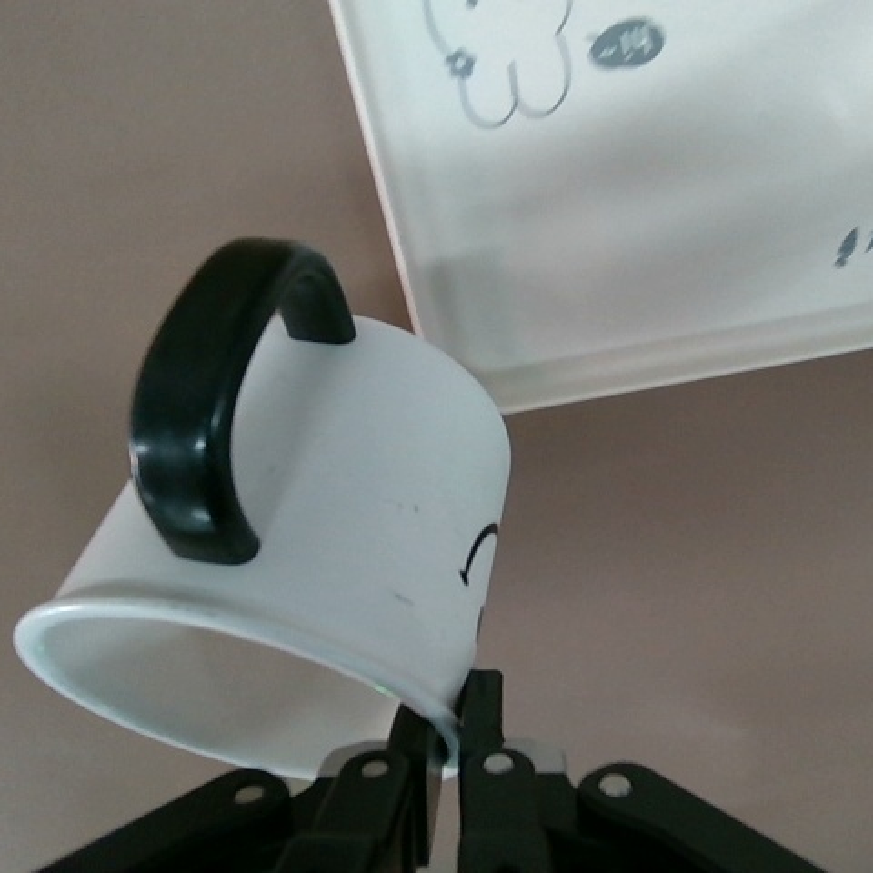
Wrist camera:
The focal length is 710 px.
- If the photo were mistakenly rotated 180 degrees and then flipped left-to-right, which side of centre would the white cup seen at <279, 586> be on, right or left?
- left
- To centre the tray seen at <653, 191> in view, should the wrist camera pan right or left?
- right
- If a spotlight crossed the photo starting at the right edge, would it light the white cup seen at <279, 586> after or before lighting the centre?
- after
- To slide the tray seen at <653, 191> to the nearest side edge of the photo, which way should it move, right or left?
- right
